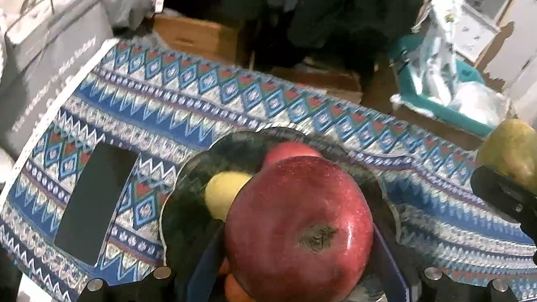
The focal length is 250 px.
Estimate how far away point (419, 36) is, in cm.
60.5
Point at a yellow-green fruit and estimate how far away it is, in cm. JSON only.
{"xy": [224, 186], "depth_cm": 23.7}
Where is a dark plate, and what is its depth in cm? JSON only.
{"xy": [237, 151], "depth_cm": 29.0}
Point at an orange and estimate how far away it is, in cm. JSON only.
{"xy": [237, 296], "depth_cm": 19.5}
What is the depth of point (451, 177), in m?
0.369
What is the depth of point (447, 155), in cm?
37.9
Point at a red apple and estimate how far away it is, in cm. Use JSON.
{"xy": [298, 227], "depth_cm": 8.4}
